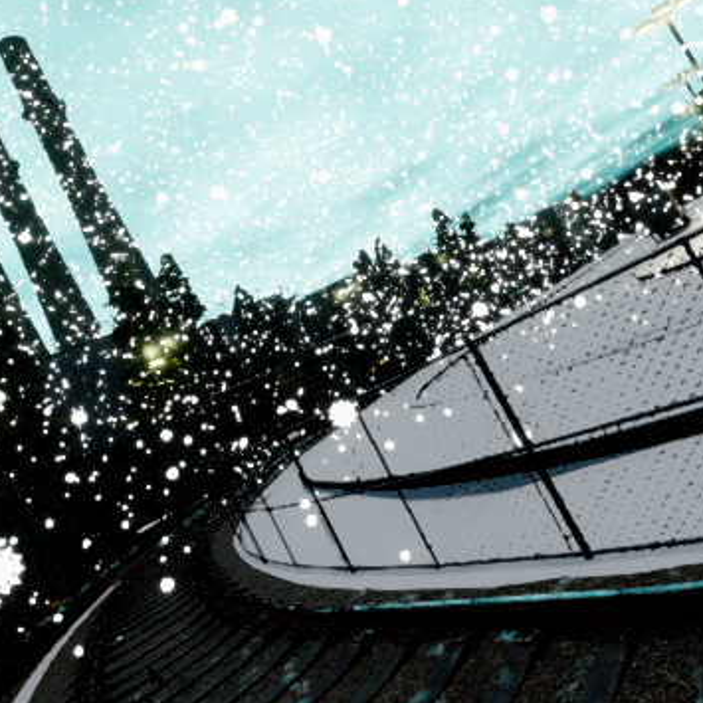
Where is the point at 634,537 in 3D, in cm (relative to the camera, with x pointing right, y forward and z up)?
(238, 554, -156)

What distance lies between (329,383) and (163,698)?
32042mm

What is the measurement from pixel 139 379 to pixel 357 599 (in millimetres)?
36033

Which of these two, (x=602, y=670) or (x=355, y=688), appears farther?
(x=355, y=688)

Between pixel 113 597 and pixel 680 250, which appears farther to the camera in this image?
pixel 680 250

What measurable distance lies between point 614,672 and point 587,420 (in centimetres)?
596

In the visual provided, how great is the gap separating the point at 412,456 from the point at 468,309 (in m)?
50.3

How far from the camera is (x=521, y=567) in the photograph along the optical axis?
20.2 ft

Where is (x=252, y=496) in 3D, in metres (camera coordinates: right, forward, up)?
(-3.87, 24.66, -5.51)

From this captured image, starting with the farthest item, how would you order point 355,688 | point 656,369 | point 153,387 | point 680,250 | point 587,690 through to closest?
point 153,387, point 680,250, point 656,369, point 355,688, point 587,690

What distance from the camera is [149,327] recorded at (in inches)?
1688

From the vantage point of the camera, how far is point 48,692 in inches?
428

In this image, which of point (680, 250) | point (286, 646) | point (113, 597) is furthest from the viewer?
point (680, 250)

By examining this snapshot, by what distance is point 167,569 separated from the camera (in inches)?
665

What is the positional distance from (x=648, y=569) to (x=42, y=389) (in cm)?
4506

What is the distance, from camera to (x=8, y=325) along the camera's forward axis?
38.3 metres

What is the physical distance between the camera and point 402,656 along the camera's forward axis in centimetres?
526

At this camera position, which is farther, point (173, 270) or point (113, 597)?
point (173, 270)

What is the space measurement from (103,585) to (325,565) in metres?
14.7

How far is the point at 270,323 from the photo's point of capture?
194 ft

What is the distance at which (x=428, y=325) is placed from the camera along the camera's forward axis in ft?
178

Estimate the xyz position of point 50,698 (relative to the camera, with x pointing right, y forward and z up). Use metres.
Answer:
(-4.82, 10.34, -5.50)

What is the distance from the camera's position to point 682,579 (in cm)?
452
